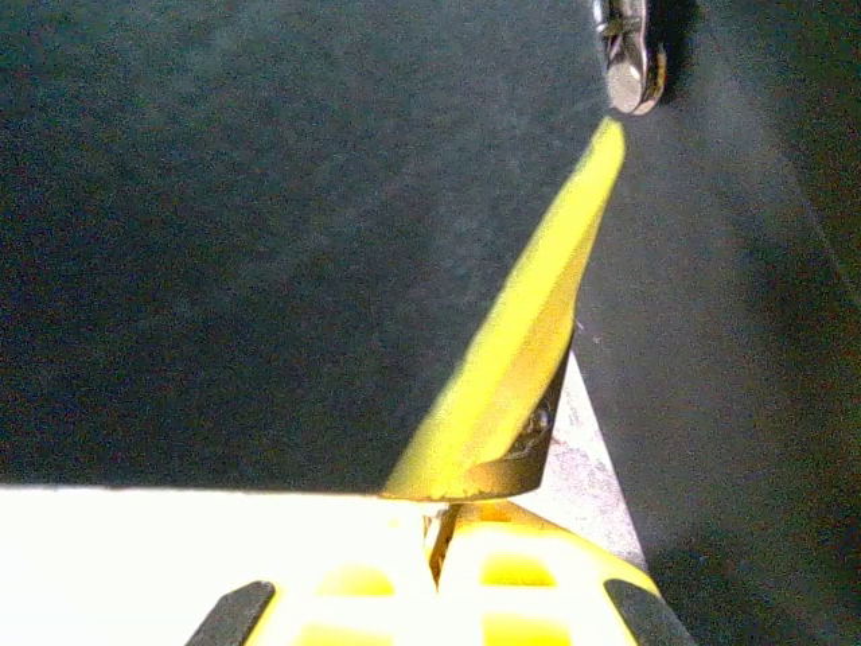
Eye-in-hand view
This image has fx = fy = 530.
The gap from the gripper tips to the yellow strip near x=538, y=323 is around 6.3 centimetres.
